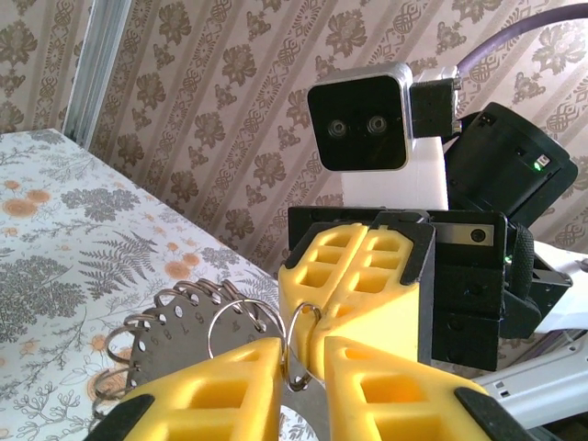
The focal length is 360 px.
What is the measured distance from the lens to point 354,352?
0.08 m

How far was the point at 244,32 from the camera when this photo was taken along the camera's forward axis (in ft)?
2.02

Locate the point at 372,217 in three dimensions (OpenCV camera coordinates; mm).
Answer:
(35, -2, 168)

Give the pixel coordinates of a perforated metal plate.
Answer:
(175,336)

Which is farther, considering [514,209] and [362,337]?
[514,209]

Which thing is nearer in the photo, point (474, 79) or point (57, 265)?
point (57, 265)

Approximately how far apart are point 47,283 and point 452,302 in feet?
1.56

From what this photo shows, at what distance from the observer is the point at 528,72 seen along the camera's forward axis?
0.53 m

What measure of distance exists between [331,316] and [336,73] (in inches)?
4.11

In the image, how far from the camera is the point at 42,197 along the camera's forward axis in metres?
0.55

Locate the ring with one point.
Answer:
(301,331)

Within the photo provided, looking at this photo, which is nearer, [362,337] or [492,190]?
[362,337]

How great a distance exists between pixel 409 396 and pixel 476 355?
104mm

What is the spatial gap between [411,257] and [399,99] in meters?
0.06

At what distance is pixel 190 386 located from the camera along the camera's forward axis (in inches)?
2.66

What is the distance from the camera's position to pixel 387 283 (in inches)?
4.51

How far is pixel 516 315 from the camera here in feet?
0.77

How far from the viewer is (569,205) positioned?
58.2cm

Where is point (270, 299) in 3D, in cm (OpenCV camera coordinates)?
(-4.8, 13.9, 64.0)
